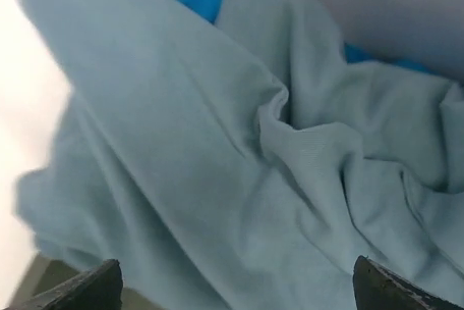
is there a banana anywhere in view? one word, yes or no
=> no
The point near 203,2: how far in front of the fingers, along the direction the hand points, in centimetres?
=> 15.3 centimetres.
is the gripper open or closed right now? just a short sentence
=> it's open, with its two tips spread apart.
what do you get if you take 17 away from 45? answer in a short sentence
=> 45 minus 17 is 28.
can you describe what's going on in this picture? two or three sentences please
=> a rumpled grey-blue cloth fills most of the view, with folds and creases running across it. some brighter blue shows near the top, and there's a pale, blurry area on the left. two dark gripper tips poke in at the bottom corners.
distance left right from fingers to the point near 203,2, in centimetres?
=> 2.2 centimetres to the left.
